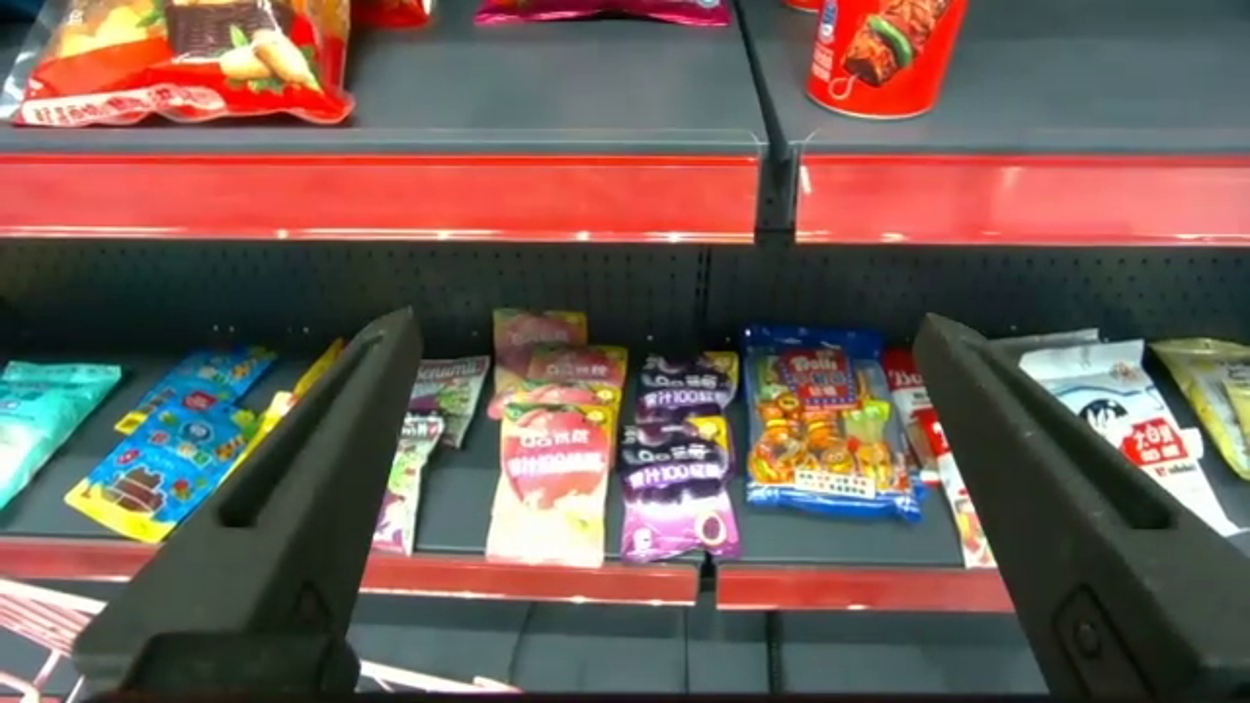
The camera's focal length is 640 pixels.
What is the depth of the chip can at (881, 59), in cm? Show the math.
Real span ≈ 6.2 cm
Edges: (813, 59), (948, 59)
Apparent span = 948 − 813 = 135 px
Distance from the camera = focal length × real span / apparent span = 640 × 6.2 / 135 = 29.4 cm
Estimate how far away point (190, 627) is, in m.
0.06
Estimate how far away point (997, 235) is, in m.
0.29
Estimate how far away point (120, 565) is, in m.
0.63
